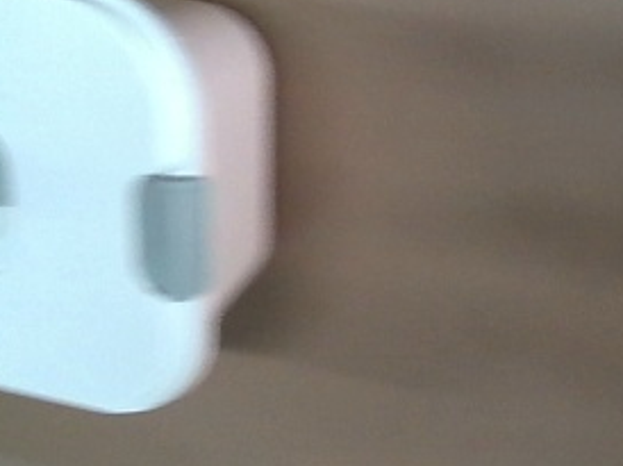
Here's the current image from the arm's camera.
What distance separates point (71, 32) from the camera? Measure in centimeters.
It's about 44.4cm away.
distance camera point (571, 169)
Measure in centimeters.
About 52.4cm from the camera.
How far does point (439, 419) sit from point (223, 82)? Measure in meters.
0.286m
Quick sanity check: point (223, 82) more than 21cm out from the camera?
yes
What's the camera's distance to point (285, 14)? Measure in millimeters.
563mm from the camera.
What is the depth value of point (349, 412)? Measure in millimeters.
About 657mm from the camera.
